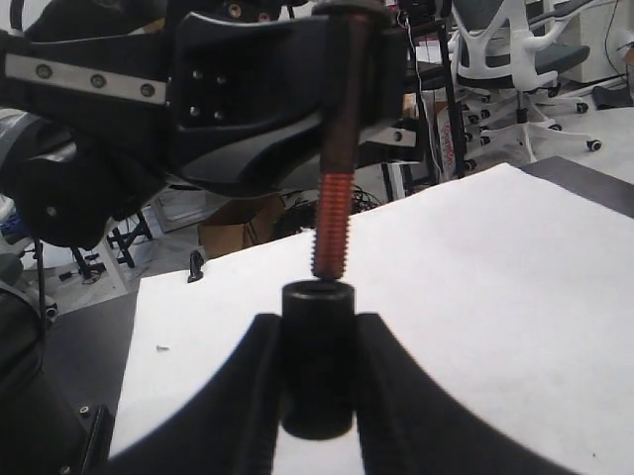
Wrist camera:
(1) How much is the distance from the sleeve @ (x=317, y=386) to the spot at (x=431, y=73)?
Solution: 207.9 centimeters
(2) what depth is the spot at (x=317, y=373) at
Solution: 10.9 centimeters
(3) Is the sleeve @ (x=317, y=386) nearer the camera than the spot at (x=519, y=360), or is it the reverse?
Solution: the sleeve @ (x=317, y=386)
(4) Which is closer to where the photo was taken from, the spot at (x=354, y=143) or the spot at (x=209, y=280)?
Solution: the spot at (x=354, y=143)
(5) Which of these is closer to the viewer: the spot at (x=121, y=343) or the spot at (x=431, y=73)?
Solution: the spot at (x=121, y=343)
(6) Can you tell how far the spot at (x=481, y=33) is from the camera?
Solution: 219.7 centimeters
